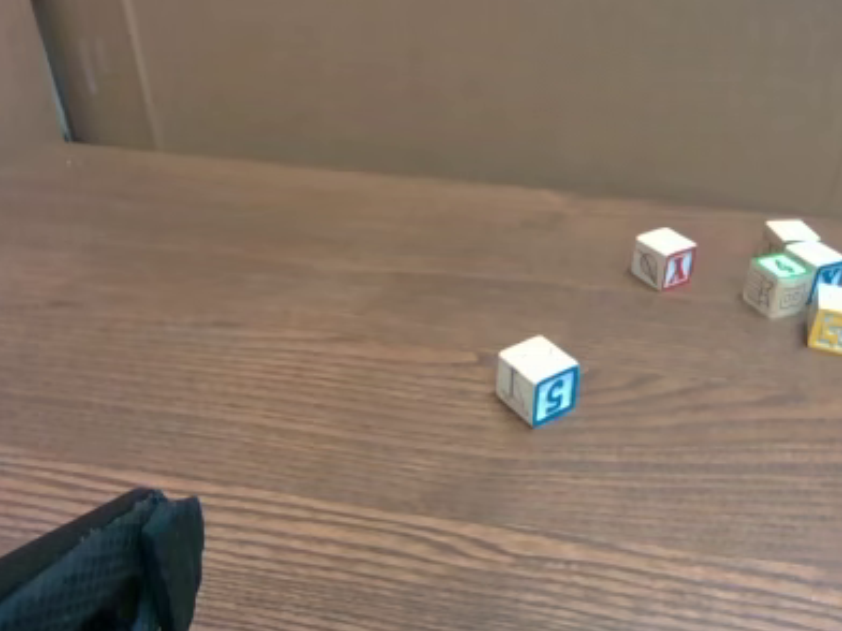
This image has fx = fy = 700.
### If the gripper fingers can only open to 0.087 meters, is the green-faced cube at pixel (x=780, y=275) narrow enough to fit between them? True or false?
True.

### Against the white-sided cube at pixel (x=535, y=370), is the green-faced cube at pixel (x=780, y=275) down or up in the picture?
Up.

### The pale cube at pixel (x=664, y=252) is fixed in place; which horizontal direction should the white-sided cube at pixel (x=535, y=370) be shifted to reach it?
Right.

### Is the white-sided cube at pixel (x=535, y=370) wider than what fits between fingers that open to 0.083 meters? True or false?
False.

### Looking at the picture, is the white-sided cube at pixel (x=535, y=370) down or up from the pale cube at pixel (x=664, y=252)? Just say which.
Down.

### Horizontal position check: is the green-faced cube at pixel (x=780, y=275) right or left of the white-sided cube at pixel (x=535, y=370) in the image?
Right.

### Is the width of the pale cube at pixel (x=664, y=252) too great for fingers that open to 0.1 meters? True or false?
False.

